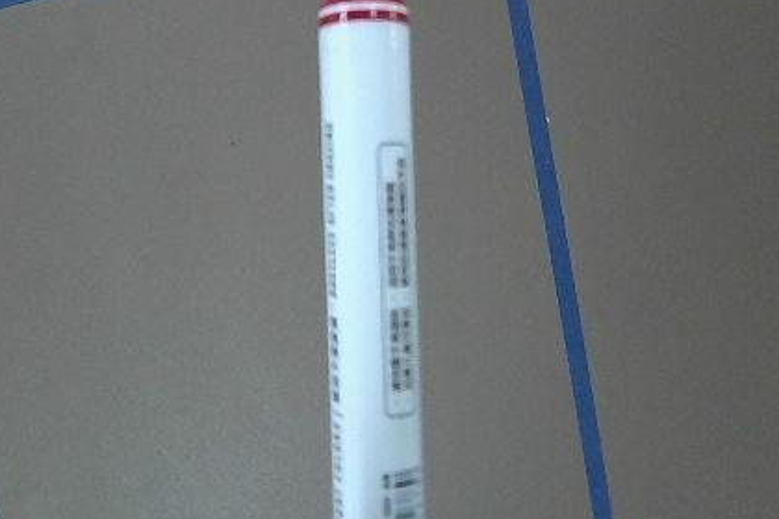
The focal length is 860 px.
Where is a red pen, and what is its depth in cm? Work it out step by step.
Pixel: (366, 273)
Edge pixels: (327, 290), (416, 287)
Size in pixels = sqrt((416 - 327)**2 + (290 - 287)**2) = 89 px
True size ~ 1.4 cm
Depth = focal length * true size / size in pixels = 860 * 1.4 / 89 = 13.5 cm
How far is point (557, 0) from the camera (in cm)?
44.2
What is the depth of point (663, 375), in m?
0.456
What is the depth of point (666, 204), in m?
0.443
